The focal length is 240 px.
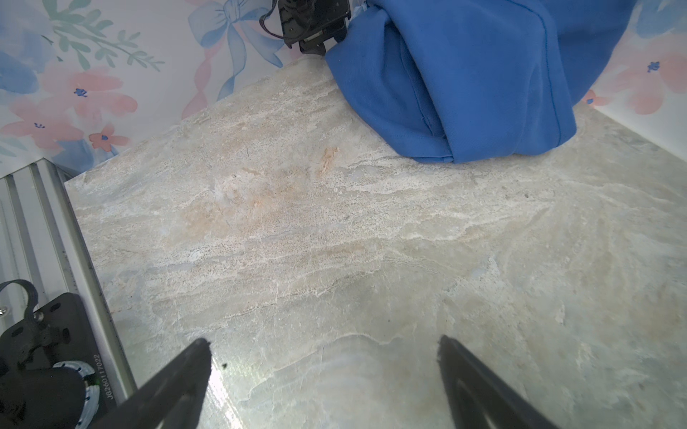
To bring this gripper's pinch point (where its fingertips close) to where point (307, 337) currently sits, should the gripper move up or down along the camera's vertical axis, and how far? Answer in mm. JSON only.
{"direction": "down", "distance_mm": 71}

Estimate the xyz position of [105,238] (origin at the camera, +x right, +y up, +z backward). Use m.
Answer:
(-0.272, -0.029, -0.297)

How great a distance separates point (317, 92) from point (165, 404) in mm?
416

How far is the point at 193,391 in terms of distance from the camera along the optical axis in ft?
0.259

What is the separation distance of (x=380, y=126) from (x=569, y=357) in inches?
12.63

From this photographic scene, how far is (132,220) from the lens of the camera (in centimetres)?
30.8

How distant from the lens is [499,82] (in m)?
0.281

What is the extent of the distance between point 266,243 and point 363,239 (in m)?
0.119

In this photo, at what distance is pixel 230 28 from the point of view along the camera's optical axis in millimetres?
391

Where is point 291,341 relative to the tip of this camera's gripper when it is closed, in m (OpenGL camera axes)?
(-0.035, -0.074, -0.156)

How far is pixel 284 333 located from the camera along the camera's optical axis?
254mm

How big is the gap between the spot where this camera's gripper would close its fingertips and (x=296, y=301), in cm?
18.0

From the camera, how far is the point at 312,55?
1.456ft

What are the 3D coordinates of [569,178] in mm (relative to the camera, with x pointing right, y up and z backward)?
(335, 46, -331)

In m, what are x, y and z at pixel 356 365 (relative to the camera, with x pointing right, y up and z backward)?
(0.030, -0.143, -0.241)

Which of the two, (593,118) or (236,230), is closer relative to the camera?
(236,230)

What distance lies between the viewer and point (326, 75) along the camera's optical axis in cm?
42.2

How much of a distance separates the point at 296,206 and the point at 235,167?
107 millimetres

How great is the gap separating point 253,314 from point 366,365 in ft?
0.415

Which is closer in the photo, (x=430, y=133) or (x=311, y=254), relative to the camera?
(x=311, y=254)

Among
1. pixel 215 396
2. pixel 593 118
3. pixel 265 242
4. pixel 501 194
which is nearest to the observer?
pixel 215 396

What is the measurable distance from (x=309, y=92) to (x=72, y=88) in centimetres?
31.8

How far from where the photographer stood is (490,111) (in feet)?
0.907

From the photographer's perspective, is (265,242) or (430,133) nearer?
(265,242)

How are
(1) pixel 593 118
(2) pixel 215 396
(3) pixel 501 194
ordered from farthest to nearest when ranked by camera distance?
(1) pixel 593 118
(3) pixel 501 194
(2) pixel 215 396

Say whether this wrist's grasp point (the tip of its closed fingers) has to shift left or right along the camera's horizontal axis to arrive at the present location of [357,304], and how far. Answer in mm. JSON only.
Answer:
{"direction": "right", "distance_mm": 35}

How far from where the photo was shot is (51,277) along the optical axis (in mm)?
273
